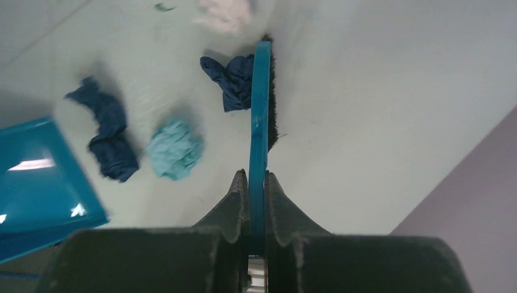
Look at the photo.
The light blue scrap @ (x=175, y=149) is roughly 5 cm across.
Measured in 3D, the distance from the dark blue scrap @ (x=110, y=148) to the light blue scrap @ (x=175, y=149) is 5 cm.
